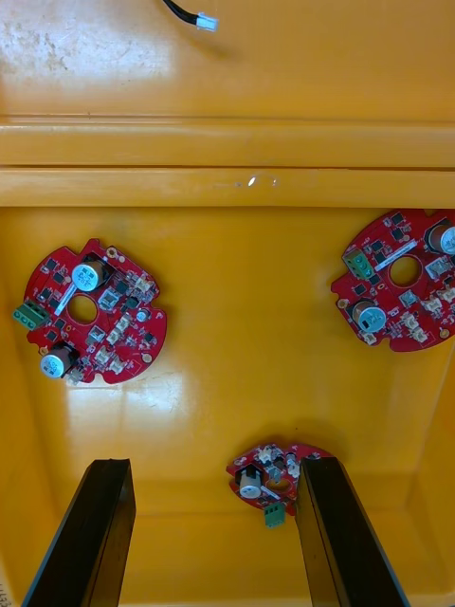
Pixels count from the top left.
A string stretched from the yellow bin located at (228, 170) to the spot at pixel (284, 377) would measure 16.5 cm.
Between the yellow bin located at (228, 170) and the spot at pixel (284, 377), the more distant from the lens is the spot at pixel (284, 377).
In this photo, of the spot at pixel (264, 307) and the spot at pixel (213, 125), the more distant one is the spot at pixel (264, 307).
